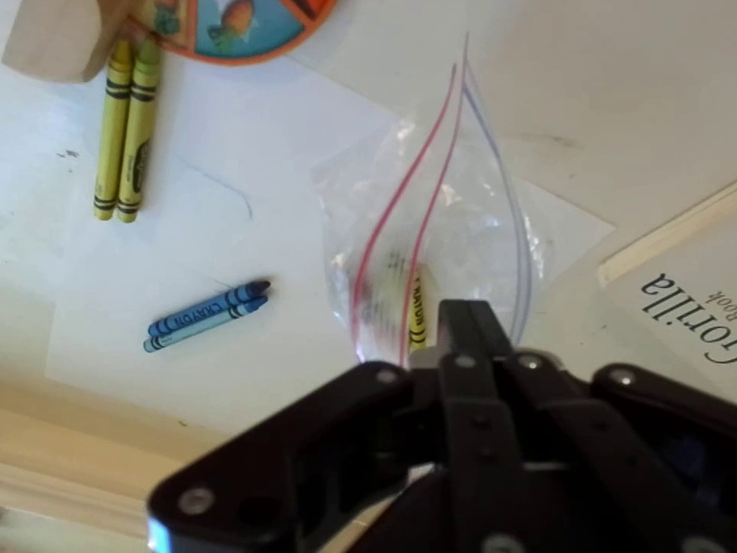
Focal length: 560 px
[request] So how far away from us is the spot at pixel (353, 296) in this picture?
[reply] The range from the camera to the spot at pixel (353, 296) is 11.1 in.
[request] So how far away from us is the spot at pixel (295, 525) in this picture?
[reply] The range from the camera to the spot at pixel (295, 525) is 3.5 in.
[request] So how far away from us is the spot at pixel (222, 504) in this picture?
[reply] The range from the camera to the spot at pixel (222, 504) is 3.3 in.
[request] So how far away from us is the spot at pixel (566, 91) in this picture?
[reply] The range from the camera to the spot at pixel (566, 91) is 8.0 in.
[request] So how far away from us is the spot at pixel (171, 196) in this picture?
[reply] The range from the camera to the spot at pixel (171, 196) is 9.9 in.
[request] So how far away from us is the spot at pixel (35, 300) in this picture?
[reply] The range from the camera to the spot at pixel (35, 300) is 12.3 in.
